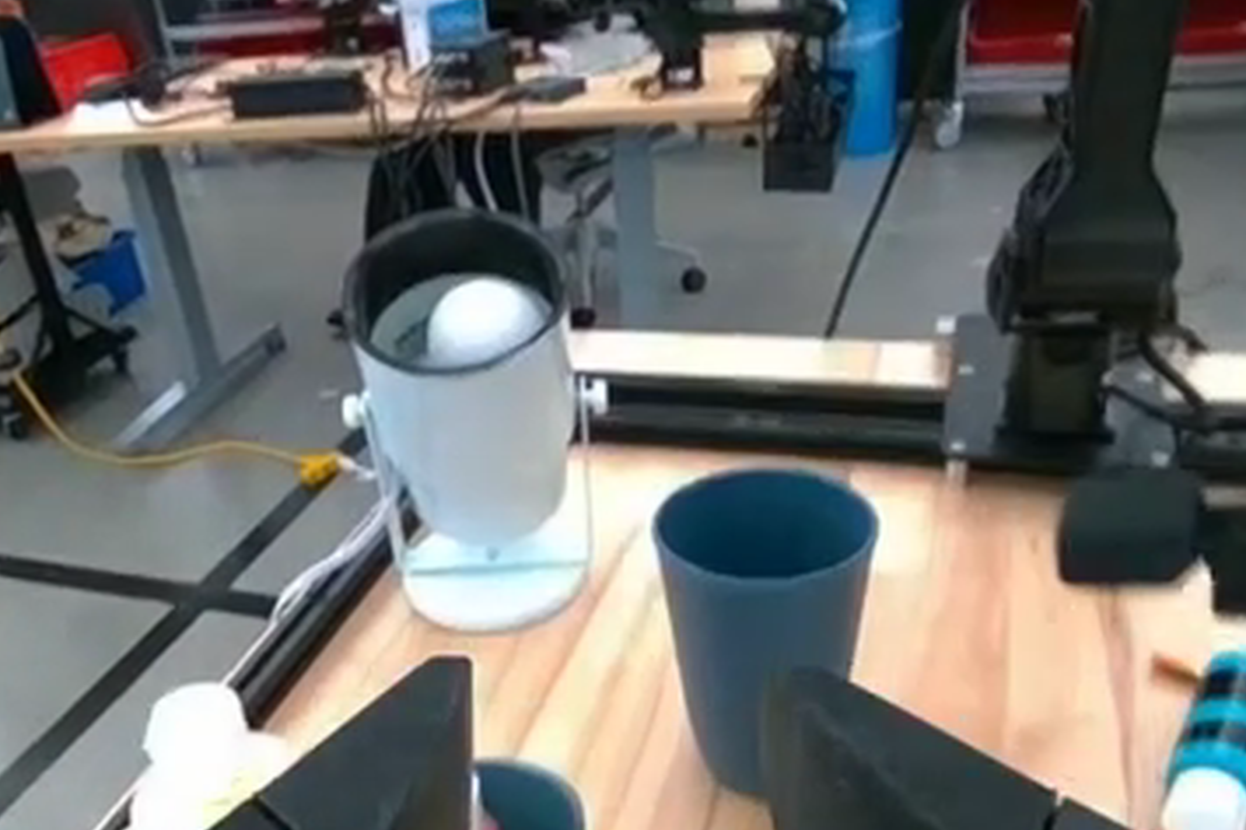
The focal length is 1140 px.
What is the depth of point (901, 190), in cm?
367.6
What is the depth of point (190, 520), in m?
2.45
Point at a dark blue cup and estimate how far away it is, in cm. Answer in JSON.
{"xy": [764, 534], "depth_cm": 48.0}
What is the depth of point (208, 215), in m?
4.43
